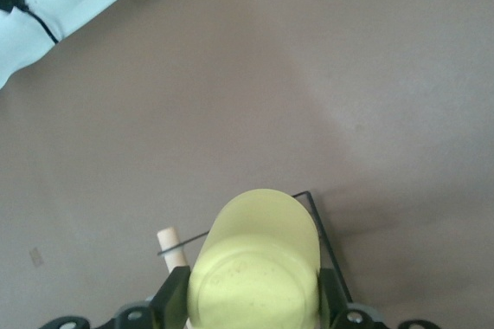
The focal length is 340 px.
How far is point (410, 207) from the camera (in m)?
0.345
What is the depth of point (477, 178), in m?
0.323
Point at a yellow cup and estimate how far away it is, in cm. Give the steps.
Location: (253, 286)
Opposite edges: (191, 275), (316, 280)
Span in pixels = √((316 − 191)² + (280 − 275)²) = 125 px
True span ≈ 5.3 cm
Distance = focal length × true span / span in pixels = 340 × 5.3 / 125 = 14.4 cm
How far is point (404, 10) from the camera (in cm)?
34.1
